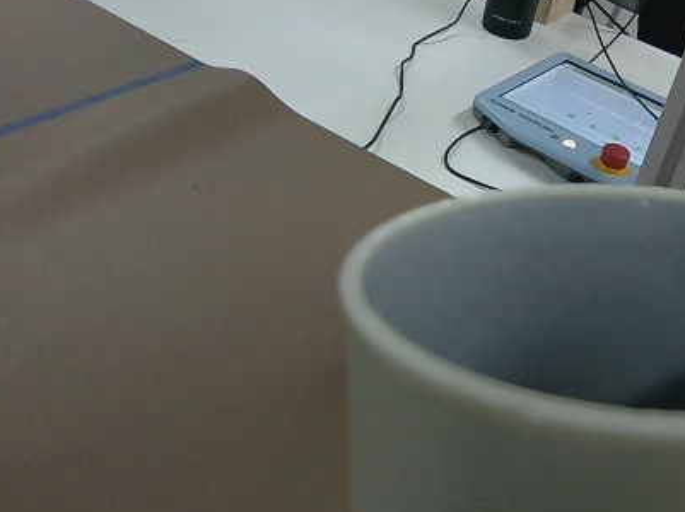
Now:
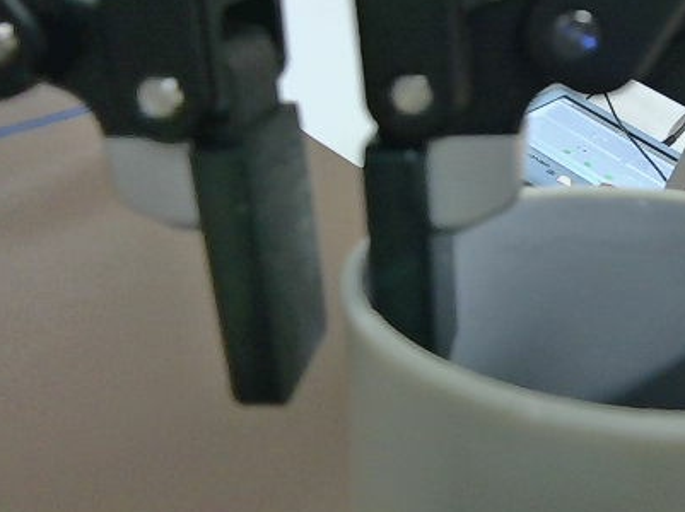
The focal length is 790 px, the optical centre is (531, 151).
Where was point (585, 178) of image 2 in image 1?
[590, 140]
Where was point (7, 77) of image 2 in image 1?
moved
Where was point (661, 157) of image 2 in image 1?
hidden
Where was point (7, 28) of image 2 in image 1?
out of view
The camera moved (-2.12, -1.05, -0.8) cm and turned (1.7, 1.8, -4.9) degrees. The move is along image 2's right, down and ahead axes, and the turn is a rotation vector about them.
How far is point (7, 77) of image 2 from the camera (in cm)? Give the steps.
In image 1: it moved, so can't triangulate
Estimated depth ≈ 8.2 cm
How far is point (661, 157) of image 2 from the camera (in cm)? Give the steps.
In image 1: hidden, so can't triangulate
Estimated depth ≈ 94.1 cm
